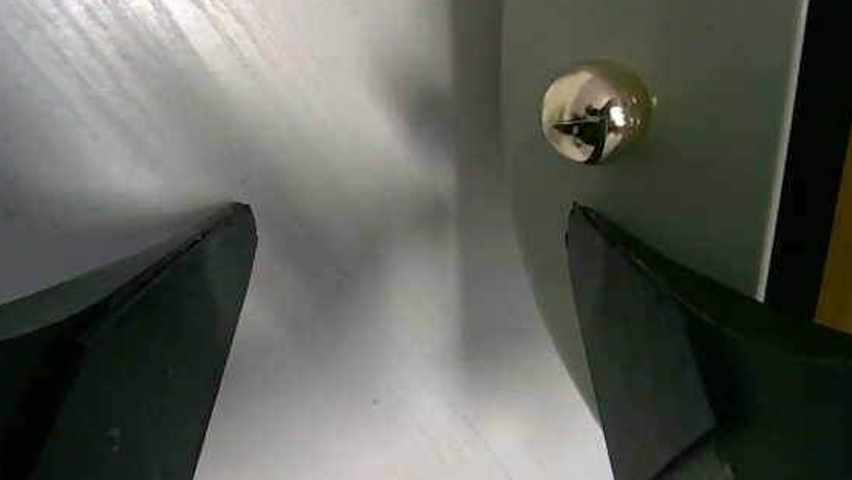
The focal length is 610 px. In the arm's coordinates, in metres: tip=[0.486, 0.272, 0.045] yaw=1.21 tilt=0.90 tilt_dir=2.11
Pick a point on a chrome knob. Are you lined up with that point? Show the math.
Chrome knob: pixel (597, 104)
Where the gripper would land if lowered straight down: (355, 194)
Error right in the image ~ 0.017 m
Error up in the image ~ 0.031 m
Image right, in the arm's axes = (cos(yaw), sin(yaw)) = (cos(1.21), sin(1.21)) = (0.353, 0.936)
Image up, in the arm's axes = (-sin(yaw), cos(yaw)) = (-0.936, 0.353)
Move = error right * image right + error up * image up = 0.017 * (0.353, 0.936) + 0.031 * (-0.936, 0.353) = (-0.023, 0.027) m
Target = tip + move = (0.486, 0.272) + (-0.023, 0.027) = (0.463, 0.299) m
Distance to move = sqrt((-0.023)**2 + 0.027**2) = 0.035 m
Lined up (within 0.02 m)? 0.035 >= 0.02, so no
